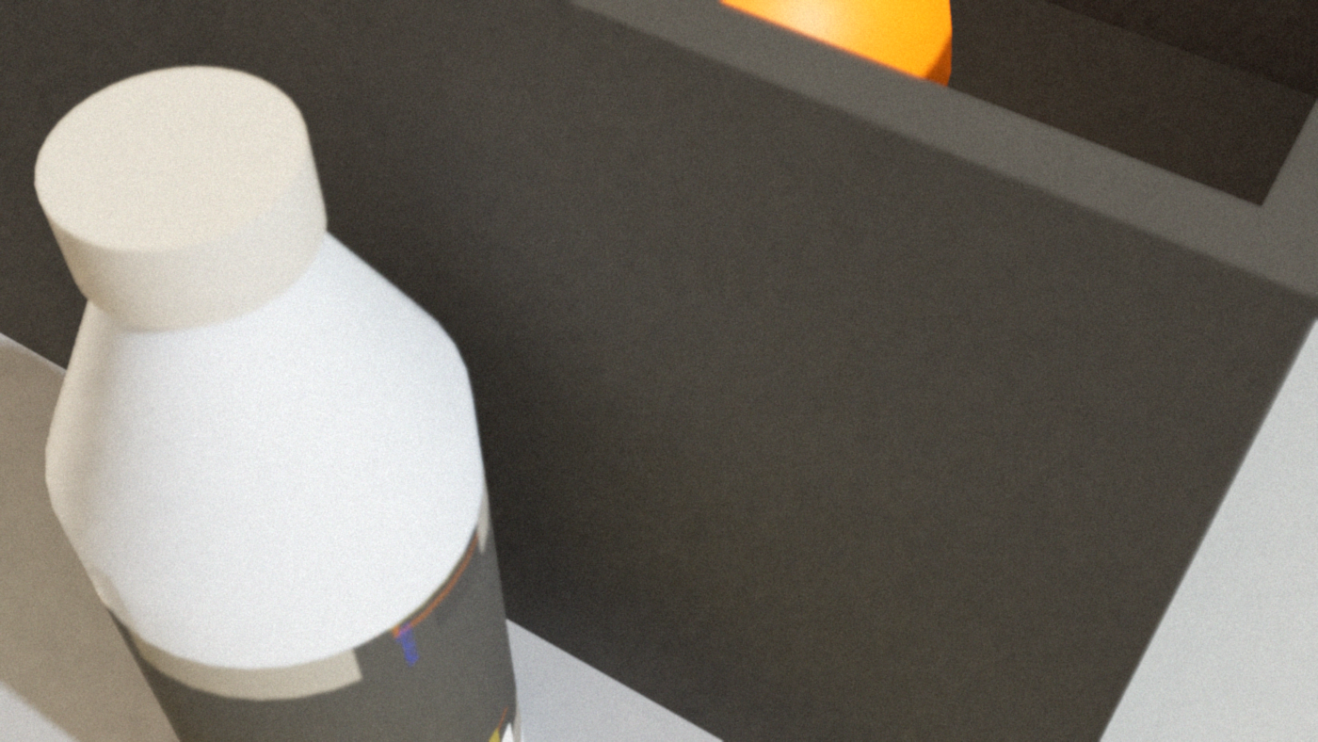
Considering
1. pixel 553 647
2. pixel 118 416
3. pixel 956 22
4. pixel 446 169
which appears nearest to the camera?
pixel 118 416

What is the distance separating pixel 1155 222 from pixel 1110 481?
0.136 feet

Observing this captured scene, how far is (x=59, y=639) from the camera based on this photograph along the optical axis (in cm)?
32.0

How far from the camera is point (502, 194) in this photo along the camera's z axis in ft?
0.71

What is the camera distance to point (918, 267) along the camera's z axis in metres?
0.18

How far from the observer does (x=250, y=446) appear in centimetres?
18.5

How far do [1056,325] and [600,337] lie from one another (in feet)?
0.25

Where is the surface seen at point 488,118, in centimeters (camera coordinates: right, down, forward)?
(-2.3, -3.4, 20.7)

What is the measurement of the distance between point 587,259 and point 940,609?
7.5cm

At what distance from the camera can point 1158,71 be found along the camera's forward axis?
0.43 m

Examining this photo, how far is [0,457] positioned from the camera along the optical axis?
35.0 centimetres

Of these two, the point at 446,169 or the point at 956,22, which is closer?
the point at 446,169

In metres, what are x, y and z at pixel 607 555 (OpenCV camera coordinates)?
(-0.009, 0.033, 0.277)

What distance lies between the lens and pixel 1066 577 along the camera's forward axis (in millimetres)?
208

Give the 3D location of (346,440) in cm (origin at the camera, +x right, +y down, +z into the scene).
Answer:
(-3.9, 0.9, 19.1)

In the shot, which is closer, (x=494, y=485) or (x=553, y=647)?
(x=494, y=485)

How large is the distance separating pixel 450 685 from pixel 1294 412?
22.2 centimetres

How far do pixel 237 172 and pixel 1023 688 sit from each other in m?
0.14

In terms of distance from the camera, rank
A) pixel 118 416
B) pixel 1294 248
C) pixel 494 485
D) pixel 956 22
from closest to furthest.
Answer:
pixel 1294 248
pixel 118 416
pixel 494 485
pixel 956 22

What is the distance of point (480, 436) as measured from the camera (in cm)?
27.3

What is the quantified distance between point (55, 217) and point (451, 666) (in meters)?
0.10

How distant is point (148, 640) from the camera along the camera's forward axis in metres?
0.21

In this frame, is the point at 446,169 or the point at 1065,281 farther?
the point at 446,169
